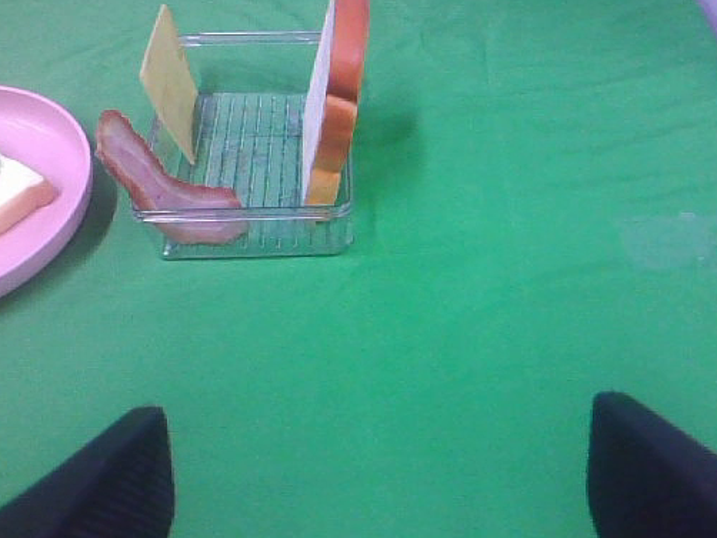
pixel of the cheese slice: (169, 62)
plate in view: YES
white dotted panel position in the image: not in the image
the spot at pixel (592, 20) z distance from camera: 64 centimetres
